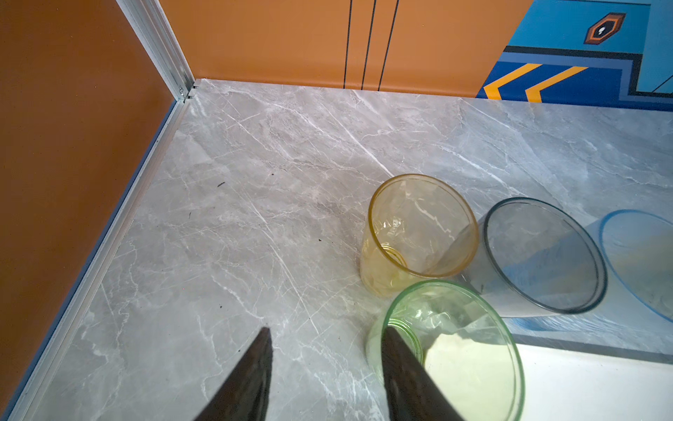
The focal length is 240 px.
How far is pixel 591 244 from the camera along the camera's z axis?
0.575 feet

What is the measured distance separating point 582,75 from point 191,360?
2.490 ft

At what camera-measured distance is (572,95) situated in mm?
477

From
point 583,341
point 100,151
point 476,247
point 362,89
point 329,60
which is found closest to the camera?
point 476,247

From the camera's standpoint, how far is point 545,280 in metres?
0.206

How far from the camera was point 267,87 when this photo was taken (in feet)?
1.535

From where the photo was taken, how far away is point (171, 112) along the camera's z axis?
0.491m

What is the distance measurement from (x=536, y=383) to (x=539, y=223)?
17.4cm

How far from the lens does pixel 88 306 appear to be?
0.914 ft

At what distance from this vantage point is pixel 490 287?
0.176 metres

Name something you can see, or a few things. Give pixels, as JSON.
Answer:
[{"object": "green glass", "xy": [458, 339]}]

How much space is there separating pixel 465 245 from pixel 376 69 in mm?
398

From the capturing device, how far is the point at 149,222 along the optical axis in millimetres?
329

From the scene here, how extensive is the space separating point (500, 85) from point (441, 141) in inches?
7.95

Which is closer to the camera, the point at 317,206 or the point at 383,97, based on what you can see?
the point at 317,206

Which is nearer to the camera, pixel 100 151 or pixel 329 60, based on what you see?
pixel 100 151

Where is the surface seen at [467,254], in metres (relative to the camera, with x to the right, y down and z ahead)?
(0.101, 0.032, 0.171)

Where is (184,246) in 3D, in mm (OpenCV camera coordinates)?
(-190, 50, 314)
